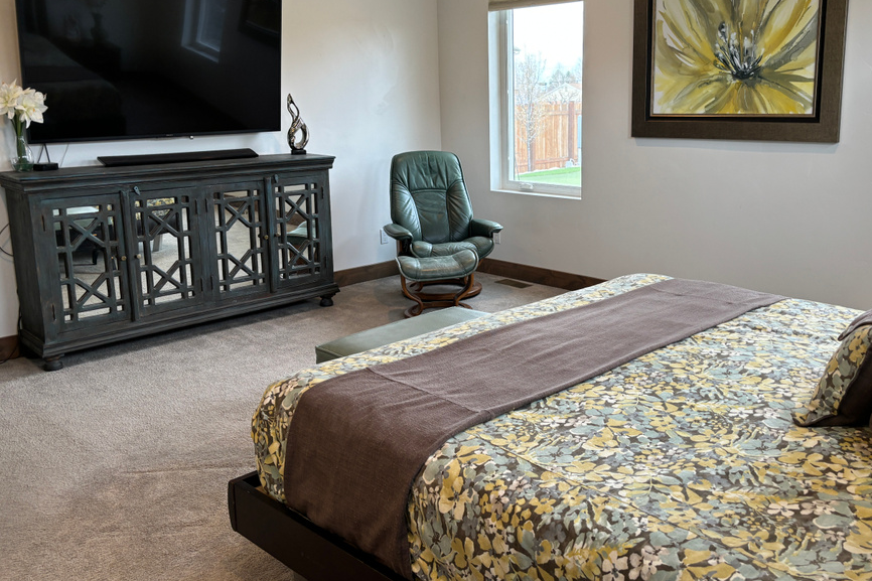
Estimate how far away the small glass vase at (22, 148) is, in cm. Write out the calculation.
Edges: (19, 120), (21, 171)
True size ≈ 26.2 cm
Apparent size = √((21 - 19)² + (171 - 120)²) = 51 px
Focal length ≈ 760 px
Depth = focal length × true size / apparent size = 760 × 26.2 / 51 = 390.4 cm
